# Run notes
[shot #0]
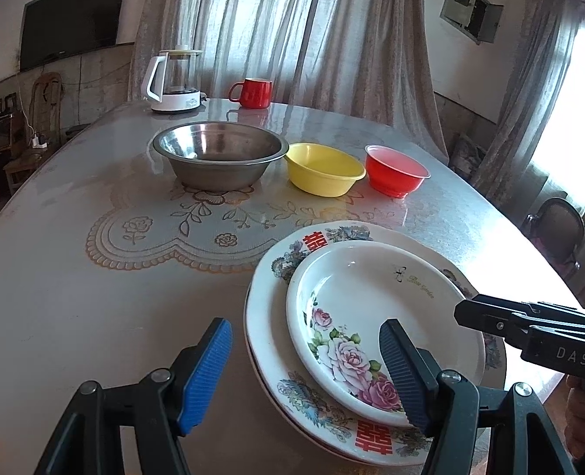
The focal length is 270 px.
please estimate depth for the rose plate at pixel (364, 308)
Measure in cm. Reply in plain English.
In camera coordinates, the rose plate at pixel (364, 308) has a depth of 19 centimeters.
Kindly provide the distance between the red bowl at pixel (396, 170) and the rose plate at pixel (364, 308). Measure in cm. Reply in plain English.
Taking depth into account, the red bowl at pixel (396, 170) and the rose plate at pixel (364, 308) are 24 centimeters apart.
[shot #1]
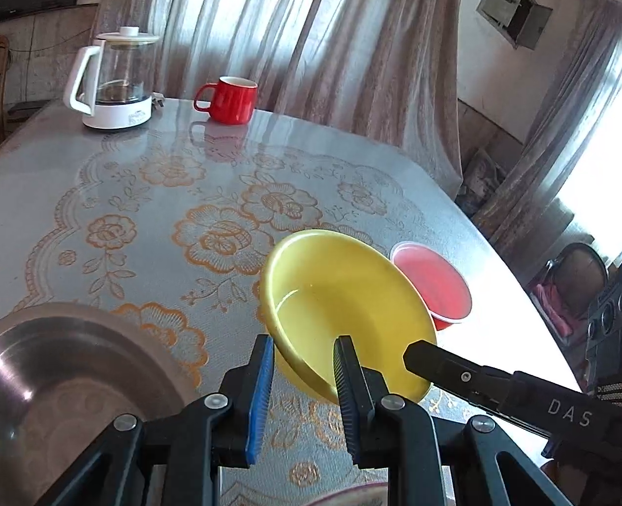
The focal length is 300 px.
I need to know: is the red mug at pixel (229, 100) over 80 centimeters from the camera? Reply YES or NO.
NO
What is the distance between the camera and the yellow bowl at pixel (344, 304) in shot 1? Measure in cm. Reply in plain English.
The yellow bowl at pixel (344, 304) in shot 1 appears at a camera distance of 20 centimeters.
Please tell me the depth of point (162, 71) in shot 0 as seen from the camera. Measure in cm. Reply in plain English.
The camera's distance to point (162, 71) in shot 0 comes out to 49 centimeters.
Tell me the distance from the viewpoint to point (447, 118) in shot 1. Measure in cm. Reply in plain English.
The distance between the lens and point (447, 118) in shot 1 is 170 centimeters.
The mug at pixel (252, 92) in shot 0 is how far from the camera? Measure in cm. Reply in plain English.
The mug at pixel (252, 92) in shot 0 is at a depth of 67 centimeters.
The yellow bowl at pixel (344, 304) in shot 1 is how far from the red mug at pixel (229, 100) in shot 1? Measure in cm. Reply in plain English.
The distance from the red mug at pixel (229, 100) in shot 1 to the yellow bowl at pixel (344, 304) in shot 1 is 49 centimeters.
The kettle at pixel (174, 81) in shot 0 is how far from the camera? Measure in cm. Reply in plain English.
The kettle at pixel (174, 81) in shot 0 sits 53 centimeters from the camera.
